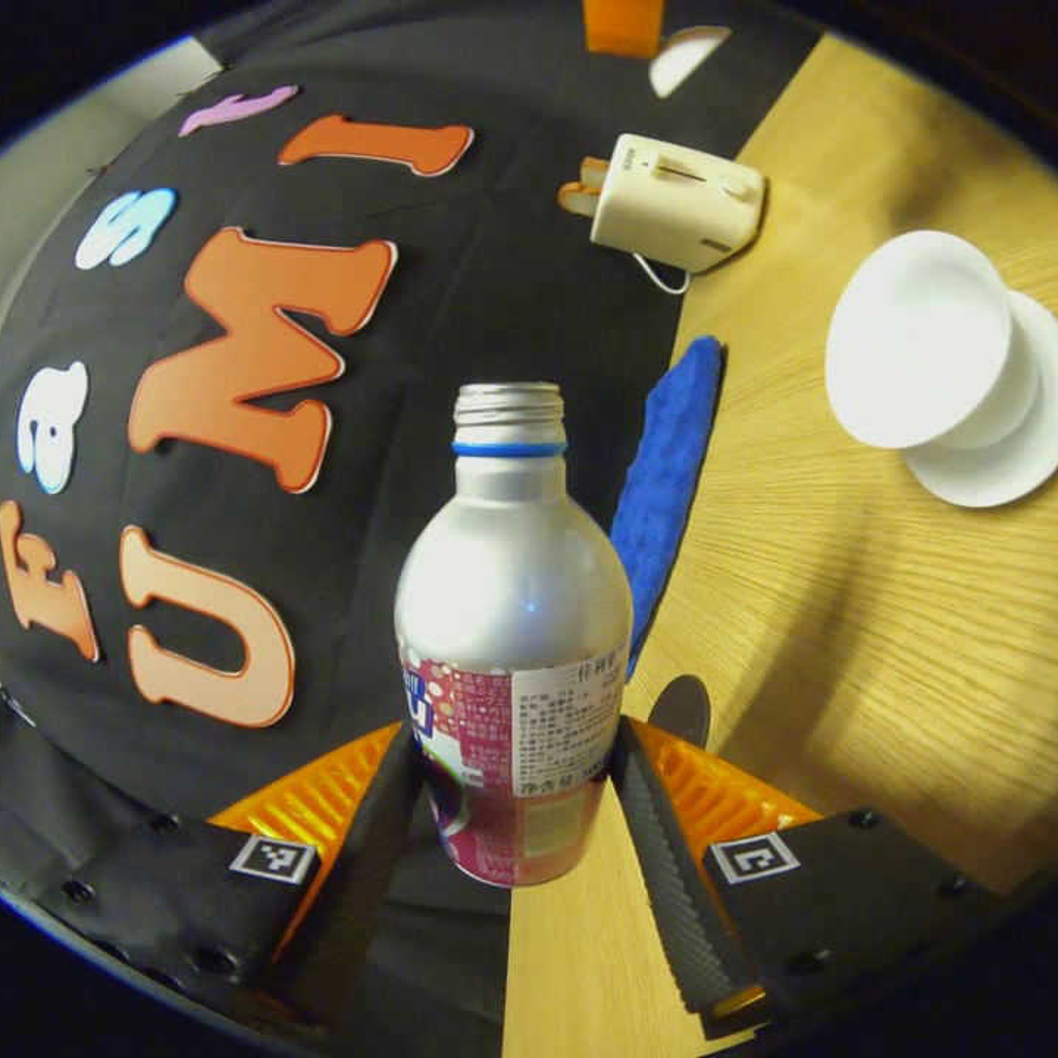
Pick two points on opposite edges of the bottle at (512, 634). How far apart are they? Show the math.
Actual span ~ 5.2 cm
Edges: (397, 634), (629, 634)
Span in pixels = 629 - 397 = 232 px
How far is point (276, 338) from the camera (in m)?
0.482
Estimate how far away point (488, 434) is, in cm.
9.3
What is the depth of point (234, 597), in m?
0.510
